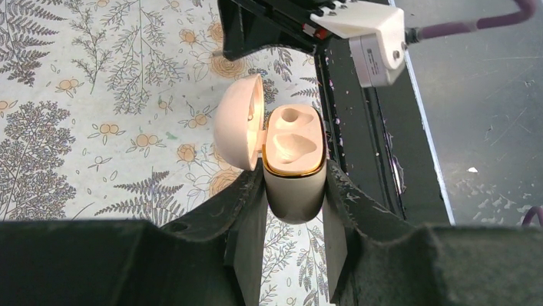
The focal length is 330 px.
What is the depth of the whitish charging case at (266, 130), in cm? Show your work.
Actual size ≈ 5.2 cm
Endpoints: (228, 89), (323, 192)
Size in the image = √((323 - 228)² + (192 - 89)²) = 140 px
Depth = focal length × actual size / size in the image = 330 × 5.2 / 140 = 12.3 cm
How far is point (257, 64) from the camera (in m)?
0.40
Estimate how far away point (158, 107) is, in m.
0.34
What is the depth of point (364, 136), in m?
0.40
